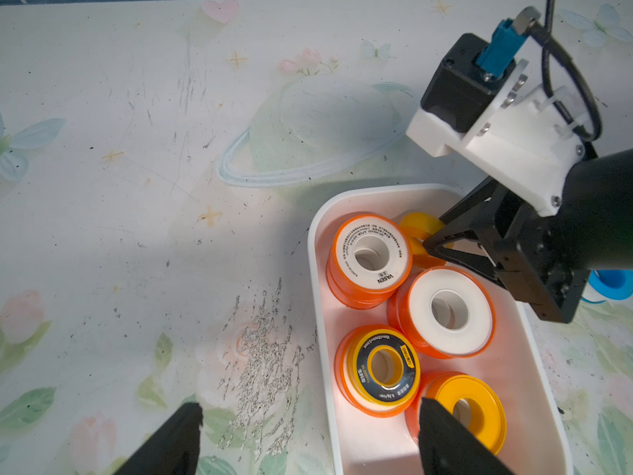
Gripper's leading side when heading for the white-faced orange roll located at <369, 259>, camera view: right or left? Answer: right
To crop the blue sealing tape roll located at <614, 283> out of this picture while leaving the white-faced orange roll located at <369, 259> in, which edge, right or left, should the crop come from? Answer: right
Would panning the wrist camera slightly right bring the blue sealing tape roll located at <614, 283> nearer the image centre? Answer: yes
